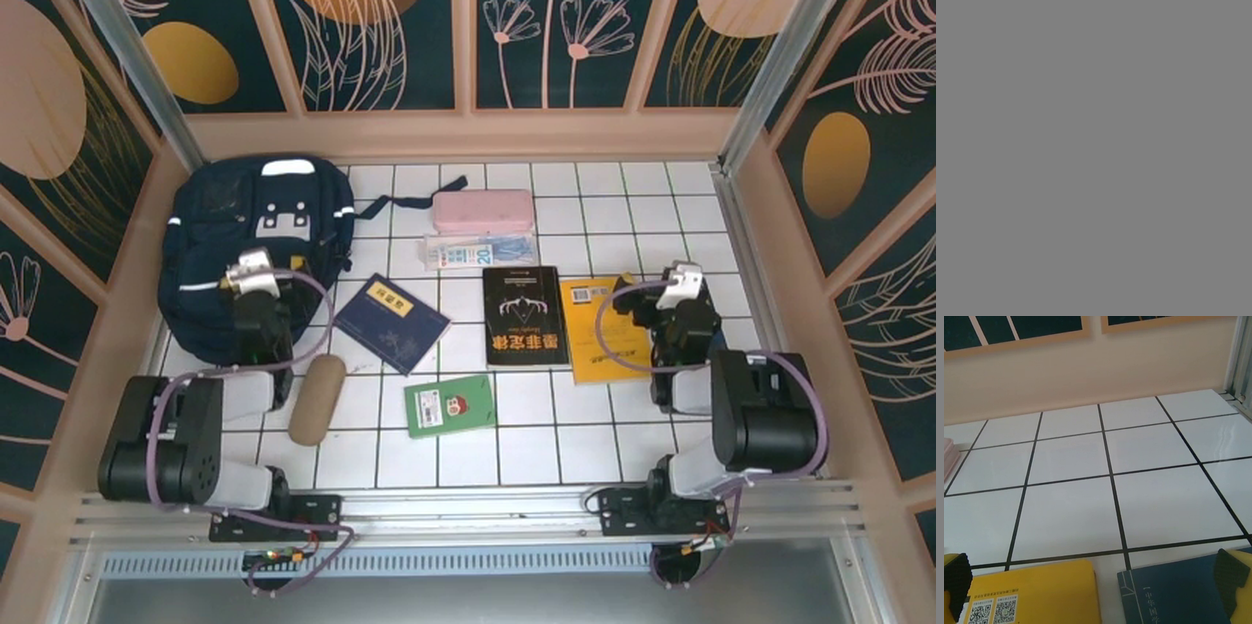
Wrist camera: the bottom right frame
* **lens-to-dark blue book at pixel (1170, 598) distance:** 6.6 inches
* **the spot at pixel (1145, 597)/the spot at pixel (1104, 454) closer to camera:** the spot at pixel (1145, 597)
* **the spot at pixel (1141, 587) z distance from camera:** 7.0 inches
* **closer to viewer the spot at pixel (1223, 396) vs the spot at pixel (1122, 589):** the spot at pixel (1122, 589)
* **the spot at pixel (1065, 401) z distance from camera:** 18.5 inches
* **line length the spot at pixel (1145, 597) to the spot at pixel (1065, 401):** 14.9 inches
* **camera depth of the spot at pixel (993, 539):** 9.2 inches
